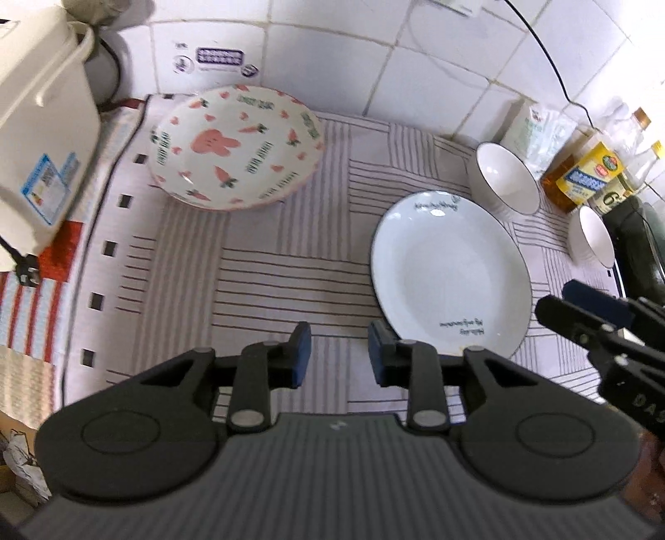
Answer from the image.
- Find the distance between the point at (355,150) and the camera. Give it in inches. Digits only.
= 15.0
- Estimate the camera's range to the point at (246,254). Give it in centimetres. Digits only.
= 29.5
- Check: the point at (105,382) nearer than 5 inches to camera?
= no
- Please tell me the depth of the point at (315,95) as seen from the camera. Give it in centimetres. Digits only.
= 38.3
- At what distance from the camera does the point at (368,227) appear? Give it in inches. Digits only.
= 13.3
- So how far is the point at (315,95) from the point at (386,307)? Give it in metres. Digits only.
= 0.295
